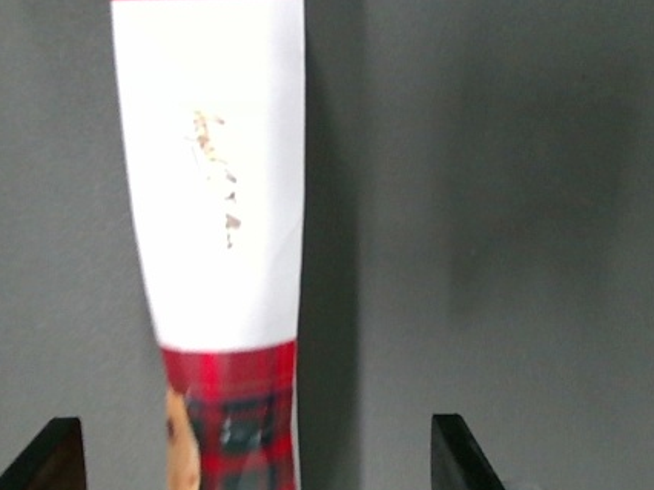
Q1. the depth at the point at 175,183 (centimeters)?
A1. 14.2 cm

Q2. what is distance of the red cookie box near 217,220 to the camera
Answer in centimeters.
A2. 14.4 cm

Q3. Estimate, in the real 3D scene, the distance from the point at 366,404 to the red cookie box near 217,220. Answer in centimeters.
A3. 12.1 cm

